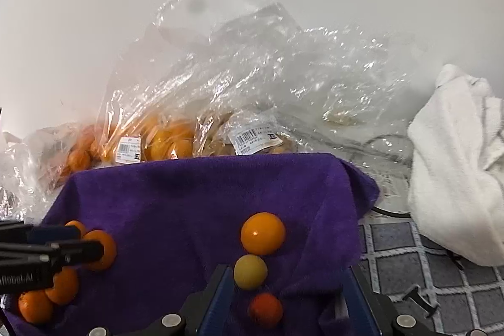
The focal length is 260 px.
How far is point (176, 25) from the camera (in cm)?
27.0
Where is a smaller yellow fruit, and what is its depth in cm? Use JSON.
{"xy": [249, 269], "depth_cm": 17.4}
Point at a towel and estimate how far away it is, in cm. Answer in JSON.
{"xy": [468, 200], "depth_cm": 16.1}
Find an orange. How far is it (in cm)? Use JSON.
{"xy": [263, 233], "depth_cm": 18.8}
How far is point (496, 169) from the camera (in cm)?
17.4
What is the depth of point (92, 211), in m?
0.245
